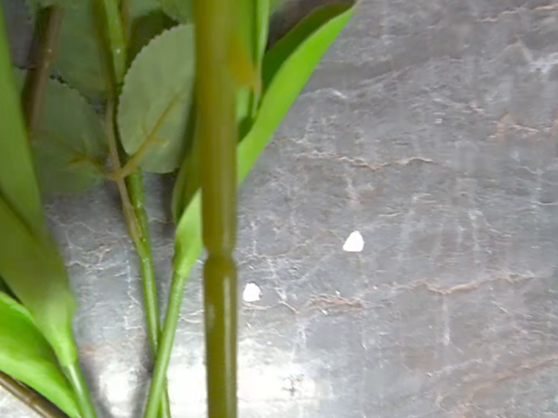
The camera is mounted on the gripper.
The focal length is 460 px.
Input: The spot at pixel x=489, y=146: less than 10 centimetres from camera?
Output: no
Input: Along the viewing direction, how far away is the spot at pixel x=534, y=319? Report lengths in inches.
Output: 9.8 inches
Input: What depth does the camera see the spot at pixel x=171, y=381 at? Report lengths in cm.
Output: 17.5 centimetres
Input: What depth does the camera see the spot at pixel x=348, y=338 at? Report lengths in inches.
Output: 8.1 inches
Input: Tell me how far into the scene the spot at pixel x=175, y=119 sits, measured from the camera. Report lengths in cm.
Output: 15.0 centimetres
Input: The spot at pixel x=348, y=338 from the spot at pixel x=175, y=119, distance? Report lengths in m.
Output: 0.116 metres
